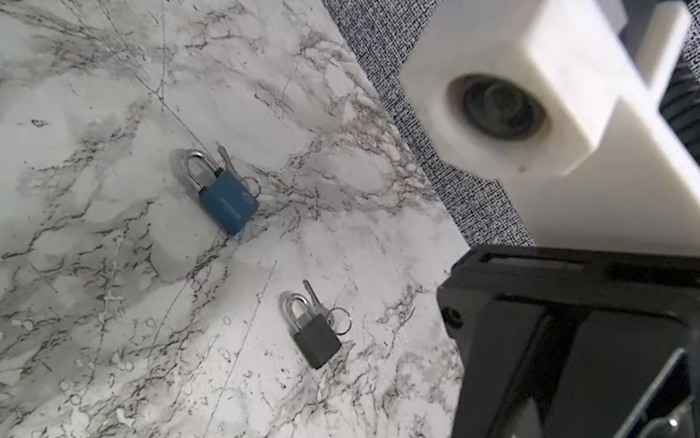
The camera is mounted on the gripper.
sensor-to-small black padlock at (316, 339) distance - 0.380 m
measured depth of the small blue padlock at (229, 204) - 0.376 m
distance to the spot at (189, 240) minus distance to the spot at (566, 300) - 0.212 m
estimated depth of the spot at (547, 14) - 0.097 m
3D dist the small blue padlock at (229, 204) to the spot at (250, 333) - 0.086 m
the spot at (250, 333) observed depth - 0.348 m
